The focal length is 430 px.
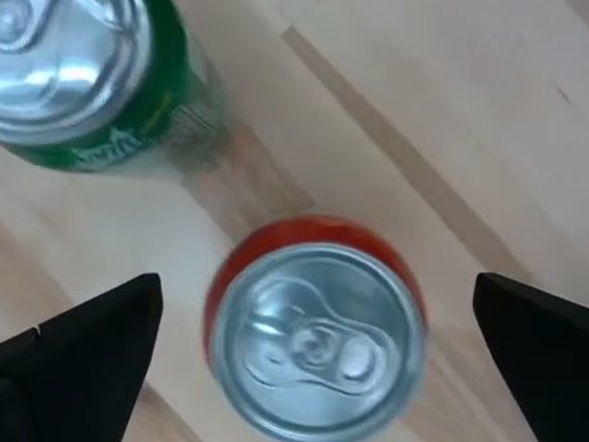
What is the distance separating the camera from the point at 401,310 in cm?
10.5

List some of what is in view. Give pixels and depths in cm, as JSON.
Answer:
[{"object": "green can", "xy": [63, 72], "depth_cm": 9.6}, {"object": "red strawberry can", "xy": [315, 326], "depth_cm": 10.4}]

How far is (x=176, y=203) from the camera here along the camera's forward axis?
22.1cm

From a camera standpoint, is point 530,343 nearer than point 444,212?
Yes

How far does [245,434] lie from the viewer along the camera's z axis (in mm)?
225

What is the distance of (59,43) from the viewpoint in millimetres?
94

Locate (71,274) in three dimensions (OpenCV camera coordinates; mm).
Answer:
(-117, 28, 222)

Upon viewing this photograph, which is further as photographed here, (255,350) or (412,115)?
(412,115)

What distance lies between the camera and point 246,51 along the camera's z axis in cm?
21.8

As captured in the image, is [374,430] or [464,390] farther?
[464,390]

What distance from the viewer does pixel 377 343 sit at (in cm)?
10.5

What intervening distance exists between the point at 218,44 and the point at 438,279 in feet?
0.54

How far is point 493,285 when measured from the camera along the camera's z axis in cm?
10.1

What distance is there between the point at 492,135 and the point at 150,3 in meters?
0.18

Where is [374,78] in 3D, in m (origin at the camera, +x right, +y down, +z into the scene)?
(0.040, -0.072, 0.220)

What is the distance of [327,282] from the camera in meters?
0.10

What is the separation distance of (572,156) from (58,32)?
0.765 feet

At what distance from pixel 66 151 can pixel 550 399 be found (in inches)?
4.83
